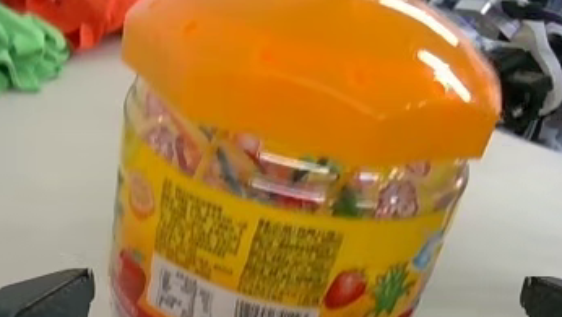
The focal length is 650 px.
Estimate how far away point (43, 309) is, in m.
0.080
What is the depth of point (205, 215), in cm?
19.2
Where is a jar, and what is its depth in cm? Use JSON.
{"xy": [309, 111], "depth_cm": 17.3}
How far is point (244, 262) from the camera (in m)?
0.196
